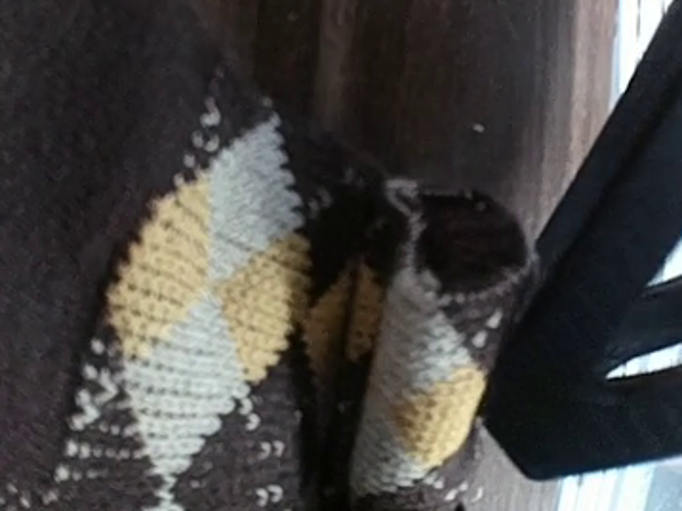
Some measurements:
**From where this photo was taken, how far away is the spot at pixel (399,327)?
1. 3.3 centimetres
2. 7.3 centimetres**
2

**Let me know the depth of the spot at pixel (320,260).
1. 7.7 centimetres
2. 14.2 centimetres**
1

**How much more distant than the spot at pixel (595,288) is the spot at pixel (492,94)?
1. 10.1 centimetres
2. 20.9 centimetres
3. 4.9 centimetres
4. 2.4 centimetres**
3

**Looking at this photo, would you say the spot at pixel (475,321) is nearer to the camera than the spot at pixel (500,27)?
1. Yes
2. No**
1

**In this picture, how far from the camera is the spot at pixel (414,435)?
1. 15.9 centimetres
2. 7.4 centimetres**
2

**How far are the spot at pixel (475,321) and the spot at pixel (500,27) from each other?
1. 3.8 centimetres
2. 6.7 centimetres
3. 2.1 centimetres
4. 12.0 centimetres**
2

**How far is the spot at pixel (414,435) from the spot at pixel (399,327)?**
1.3 centimetres.

